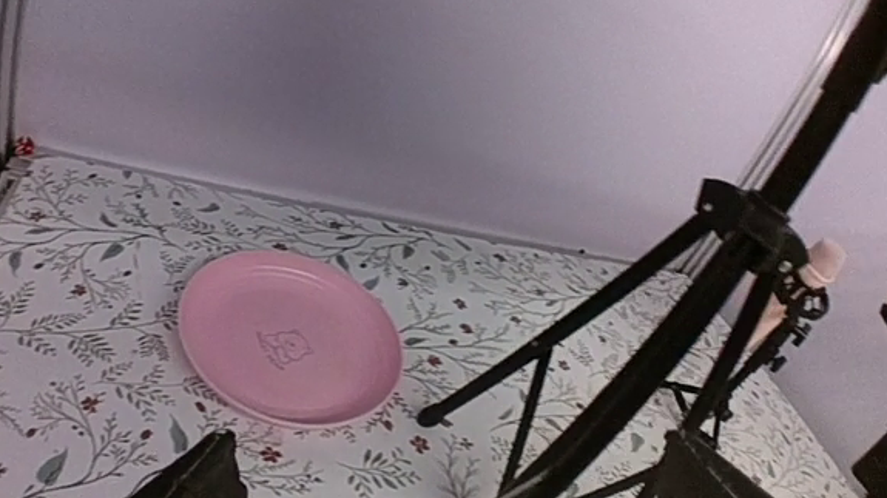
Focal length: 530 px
**Question:** What is the depth gap between the gripper fingertips and the pink round plate at [284, 333], along the approach direction only?
(a) 28.5 cm
(b) 69.2 cm
(c) 44.4 cm
**Answer:** a

**Question:** Report fingertip-to-small black tripod at [750, 221] range.
(a) 9.4 cm
(b) 18.3 cm
(c) 4.8 cm
(d) 2.5 cm
**Answer:** b

